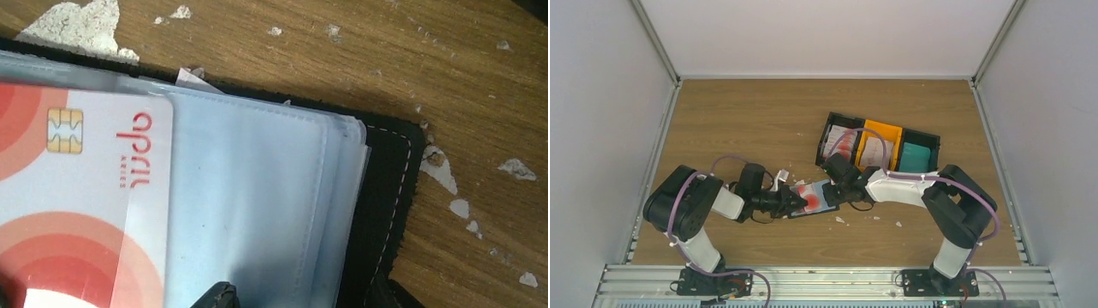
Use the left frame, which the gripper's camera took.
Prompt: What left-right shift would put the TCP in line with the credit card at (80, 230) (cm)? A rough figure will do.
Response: Left: 6 cm

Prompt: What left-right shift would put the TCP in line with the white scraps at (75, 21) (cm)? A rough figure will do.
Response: Left: 7 cm

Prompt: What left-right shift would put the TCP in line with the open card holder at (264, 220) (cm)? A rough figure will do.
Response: Left: 1 cm

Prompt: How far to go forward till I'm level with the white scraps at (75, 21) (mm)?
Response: 48 mm

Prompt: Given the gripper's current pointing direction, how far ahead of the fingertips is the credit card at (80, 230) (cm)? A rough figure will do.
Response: 1 cm

